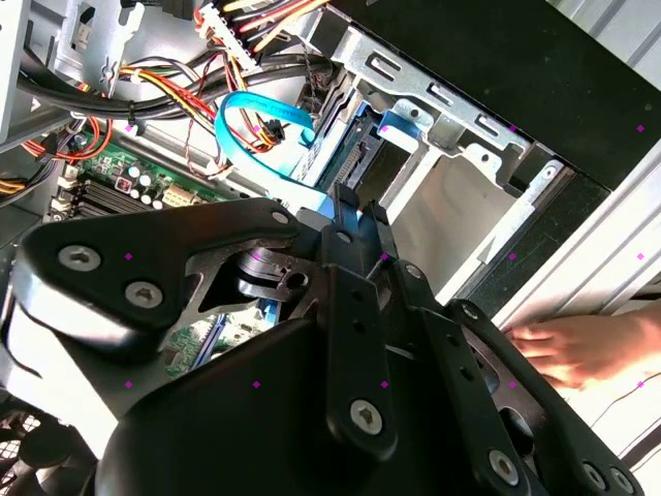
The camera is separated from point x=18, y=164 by 31.1 cm.
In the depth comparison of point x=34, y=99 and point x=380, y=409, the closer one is point x=380, y=409.
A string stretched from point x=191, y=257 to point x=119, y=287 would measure 1.7 cm.
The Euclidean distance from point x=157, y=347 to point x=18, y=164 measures 33.2 cm.
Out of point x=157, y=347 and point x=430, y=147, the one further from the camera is point x=430, y=147.
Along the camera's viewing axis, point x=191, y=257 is 8.2 cm out.
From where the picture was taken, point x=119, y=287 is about 6.7 cm away.
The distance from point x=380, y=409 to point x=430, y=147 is 12.7 cm.
